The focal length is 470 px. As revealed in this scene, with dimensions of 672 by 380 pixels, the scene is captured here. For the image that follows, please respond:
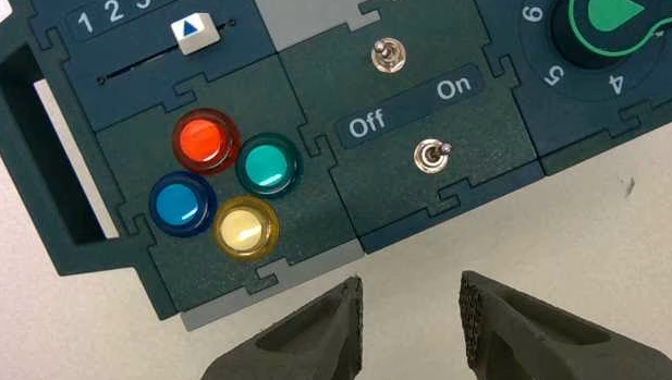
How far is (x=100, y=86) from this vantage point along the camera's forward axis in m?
0.24

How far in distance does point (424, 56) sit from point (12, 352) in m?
0.34

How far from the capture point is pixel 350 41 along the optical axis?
0.23 meters

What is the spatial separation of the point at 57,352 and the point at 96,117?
0.19m

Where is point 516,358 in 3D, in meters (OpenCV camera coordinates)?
(0.038, 0.036, 0.094)

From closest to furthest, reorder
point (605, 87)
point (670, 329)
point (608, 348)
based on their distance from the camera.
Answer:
point (608, 348), point (605, 87), point (670, 329)

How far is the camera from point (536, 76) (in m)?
0.23

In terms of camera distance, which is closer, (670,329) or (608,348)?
(608,348)

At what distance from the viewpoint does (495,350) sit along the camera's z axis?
0.11 meters

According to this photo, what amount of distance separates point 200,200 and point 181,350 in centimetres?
15.0

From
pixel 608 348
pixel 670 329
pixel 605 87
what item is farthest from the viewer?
pixel 670 329

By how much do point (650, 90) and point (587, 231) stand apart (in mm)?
119

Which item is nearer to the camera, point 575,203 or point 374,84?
point 374,84

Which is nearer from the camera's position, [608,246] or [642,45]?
[642,45]

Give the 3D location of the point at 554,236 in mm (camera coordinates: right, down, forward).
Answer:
(152, 32, 313)

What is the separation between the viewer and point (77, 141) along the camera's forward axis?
24.5 cm

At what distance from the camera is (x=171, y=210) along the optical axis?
0.769 ft

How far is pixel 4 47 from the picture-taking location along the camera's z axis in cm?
24.7

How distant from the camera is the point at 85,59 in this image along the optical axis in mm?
243

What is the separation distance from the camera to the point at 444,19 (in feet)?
0.76

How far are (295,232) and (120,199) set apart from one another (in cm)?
8.8

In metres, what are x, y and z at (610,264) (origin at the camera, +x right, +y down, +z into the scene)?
(0.192, 0.052, 0.310)

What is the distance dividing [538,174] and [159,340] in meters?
0.27
